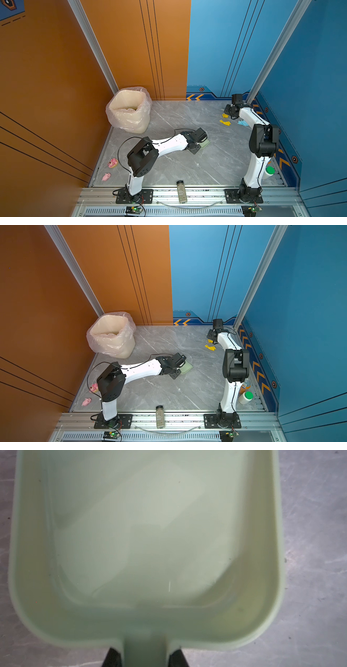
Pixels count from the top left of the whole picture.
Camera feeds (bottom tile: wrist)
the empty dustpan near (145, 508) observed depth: 9.4 cm
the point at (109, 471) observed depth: 9.0 cm
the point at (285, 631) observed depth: 14.8 cm
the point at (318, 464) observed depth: 13.2 cm
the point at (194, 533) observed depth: 9.9 cm
